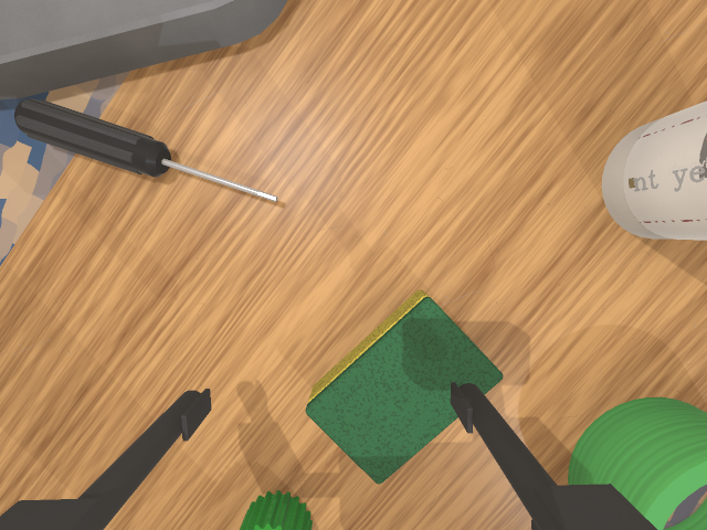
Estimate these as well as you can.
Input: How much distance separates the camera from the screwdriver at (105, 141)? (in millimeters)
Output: Roughly 163 millimeters from the viewpoint.
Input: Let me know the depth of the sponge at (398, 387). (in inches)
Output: Around 6.5 inches.
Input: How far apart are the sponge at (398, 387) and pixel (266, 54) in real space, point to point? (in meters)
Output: roughly 0.189 meters
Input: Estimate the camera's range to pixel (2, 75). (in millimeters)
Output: The depth is 161 millimeters.
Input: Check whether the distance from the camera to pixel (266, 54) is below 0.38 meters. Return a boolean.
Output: true
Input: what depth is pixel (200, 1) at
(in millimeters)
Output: The depth is 172 millimeters.
